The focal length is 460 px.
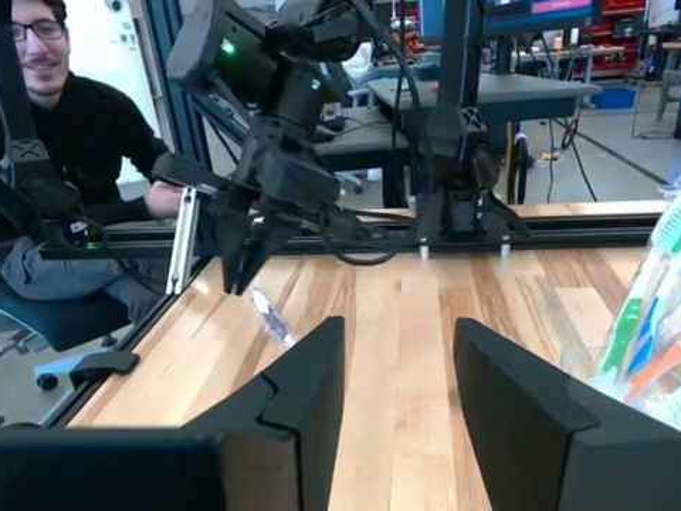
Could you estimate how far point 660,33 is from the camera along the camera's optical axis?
485.8 cm

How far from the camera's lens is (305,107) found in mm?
398

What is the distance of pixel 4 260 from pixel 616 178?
3832mm

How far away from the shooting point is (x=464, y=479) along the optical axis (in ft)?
1.013

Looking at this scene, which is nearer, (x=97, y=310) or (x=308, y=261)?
(x=308, y=261)

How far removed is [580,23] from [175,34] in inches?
26.98

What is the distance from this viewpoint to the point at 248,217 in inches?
15.30

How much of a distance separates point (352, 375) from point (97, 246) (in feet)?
1.672

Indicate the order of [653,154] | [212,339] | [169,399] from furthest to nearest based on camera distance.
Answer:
[653,154], [212,339], [169,399]

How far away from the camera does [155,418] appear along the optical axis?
392mm

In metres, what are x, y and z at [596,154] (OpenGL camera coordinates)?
(2.368, 0.938, -4.161)

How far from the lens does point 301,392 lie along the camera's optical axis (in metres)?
0.069

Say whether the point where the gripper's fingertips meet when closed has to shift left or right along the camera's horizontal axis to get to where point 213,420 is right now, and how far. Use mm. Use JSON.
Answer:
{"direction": "left", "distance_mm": 31}

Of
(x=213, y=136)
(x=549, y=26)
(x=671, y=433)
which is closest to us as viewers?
(x=671, y=433)

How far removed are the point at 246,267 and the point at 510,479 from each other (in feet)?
1.146

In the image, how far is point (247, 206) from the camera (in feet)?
1.274

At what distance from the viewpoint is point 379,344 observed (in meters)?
0.456

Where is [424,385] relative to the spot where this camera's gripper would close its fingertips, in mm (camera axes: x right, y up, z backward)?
(59, -94, -288)

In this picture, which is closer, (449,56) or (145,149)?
(449,56)

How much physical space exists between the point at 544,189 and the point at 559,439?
3.656m

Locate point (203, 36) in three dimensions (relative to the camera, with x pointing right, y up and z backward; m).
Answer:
(-0.101, 0.161, -0.341)

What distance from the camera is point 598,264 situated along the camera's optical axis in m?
0.563

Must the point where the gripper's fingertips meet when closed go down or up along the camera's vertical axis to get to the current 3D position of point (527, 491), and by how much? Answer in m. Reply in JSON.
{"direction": "down", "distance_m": 0.017}

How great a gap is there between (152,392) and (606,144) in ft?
16.520

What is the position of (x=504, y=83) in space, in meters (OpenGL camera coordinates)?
(0.430, 0.452, -1.191)

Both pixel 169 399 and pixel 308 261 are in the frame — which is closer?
pixel 169 399

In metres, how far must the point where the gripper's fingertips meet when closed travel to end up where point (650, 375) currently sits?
0.239
